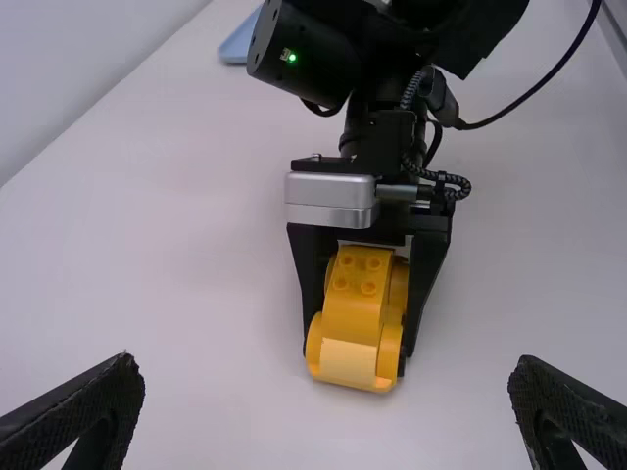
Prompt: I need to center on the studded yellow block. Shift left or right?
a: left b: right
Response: b

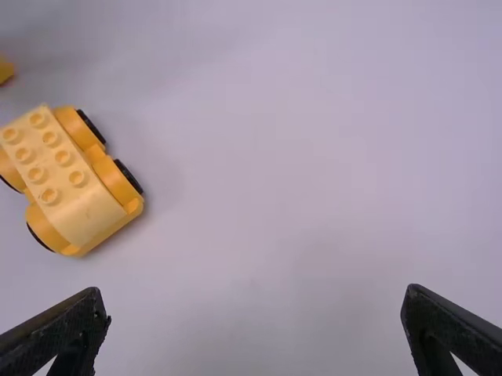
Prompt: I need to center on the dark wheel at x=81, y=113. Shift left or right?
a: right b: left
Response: b

